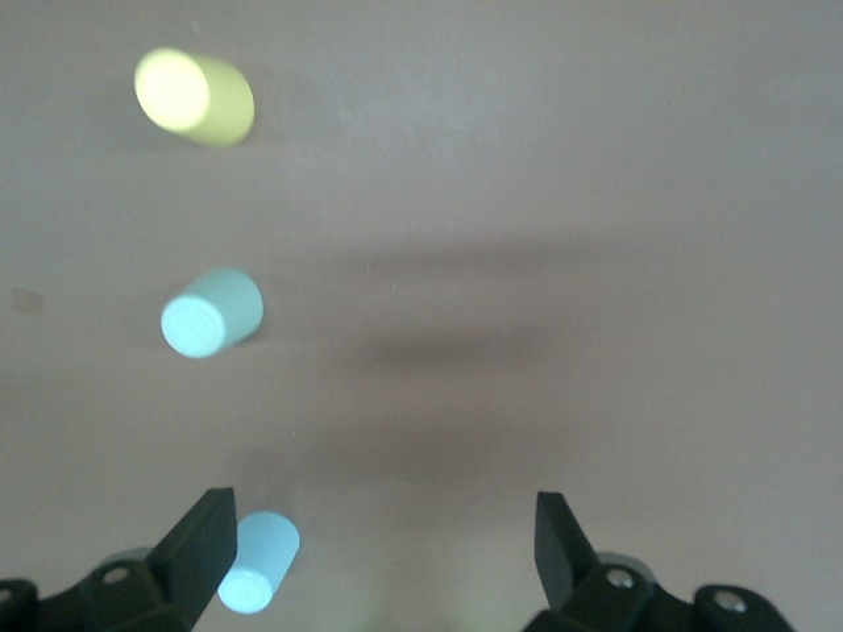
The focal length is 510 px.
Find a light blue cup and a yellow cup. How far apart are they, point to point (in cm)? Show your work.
Light blue cup: pixel (217, 310), depth ≈ 44.2 cm
Yellow cup: pixel (198, 98), depth ≈ 39.1 cm
Offset across the image ≈ 16.3 cm
Depth offset = 44.2 - 39.1 = 5.1 cm
Distance = √(offset across the image² + depth offset²) = √(16.3² + 5.1²) = 17.1 cm
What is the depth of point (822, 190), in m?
0.489
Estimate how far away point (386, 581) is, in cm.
61.8
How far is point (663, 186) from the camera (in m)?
0.488
